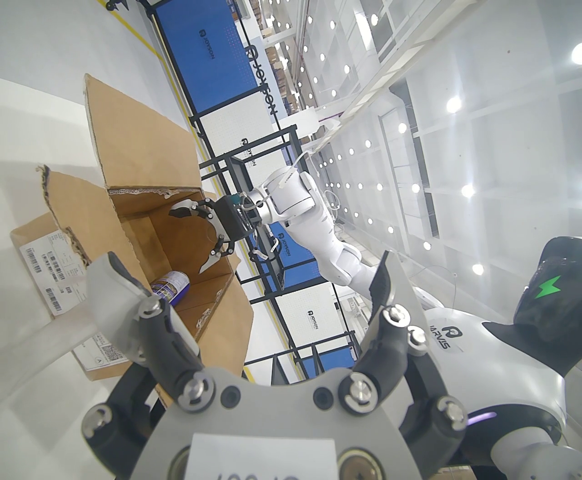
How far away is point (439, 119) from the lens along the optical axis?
4.017 metres

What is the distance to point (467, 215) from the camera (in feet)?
13.660

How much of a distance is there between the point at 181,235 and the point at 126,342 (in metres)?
0.505

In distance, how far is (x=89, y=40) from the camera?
1.406 m

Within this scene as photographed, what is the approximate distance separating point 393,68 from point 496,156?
2.418m

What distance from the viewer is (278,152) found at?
121.53 inches

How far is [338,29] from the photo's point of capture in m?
4.462

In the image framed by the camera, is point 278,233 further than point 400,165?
No

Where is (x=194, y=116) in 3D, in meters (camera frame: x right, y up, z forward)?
(-1.140, 1.744, 2.919)

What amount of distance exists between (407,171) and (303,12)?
4.214 meters

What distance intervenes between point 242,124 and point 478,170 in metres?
4.237

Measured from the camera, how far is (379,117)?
197.16 inches

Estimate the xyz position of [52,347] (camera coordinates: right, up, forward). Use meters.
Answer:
(-0.225, -0.103, 0.199)

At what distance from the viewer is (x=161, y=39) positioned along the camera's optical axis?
2.697 meters

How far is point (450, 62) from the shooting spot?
352.9cm

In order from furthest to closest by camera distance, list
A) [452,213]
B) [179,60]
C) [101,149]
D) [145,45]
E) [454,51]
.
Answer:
[452,213], [454,51], [179,60], [145,45], [101,149]

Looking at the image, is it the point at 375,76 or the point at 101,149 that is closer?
the point at 101,149

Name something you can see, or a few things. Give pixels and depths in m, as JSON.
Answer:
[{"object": "can", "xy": [170, 287], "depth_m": 0.438}, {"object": "box", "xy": [228, 321], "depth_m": 0.422}]
